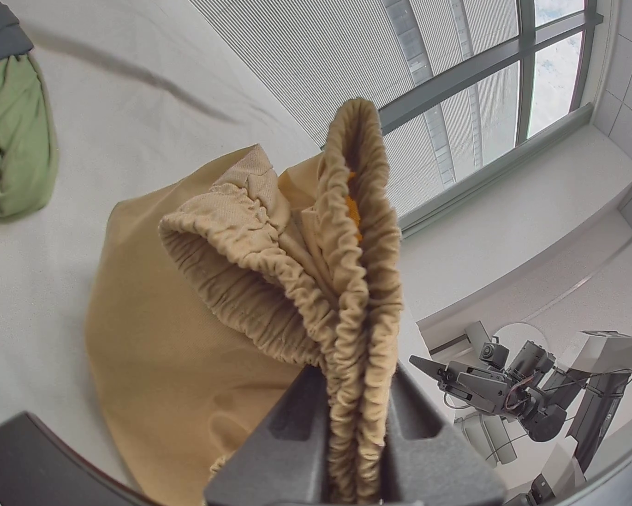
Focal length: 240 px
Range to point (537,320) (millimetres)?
1758 mm
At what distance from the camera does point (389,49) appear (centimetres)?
91.8 cm
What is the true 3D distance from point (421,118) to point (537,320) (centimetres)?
225.6 cm
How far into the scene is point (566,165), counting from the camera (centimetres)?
132.8 cm
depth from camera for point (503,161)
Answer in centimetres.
154.4 cm
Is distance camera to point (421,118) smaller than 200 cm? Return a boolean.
true
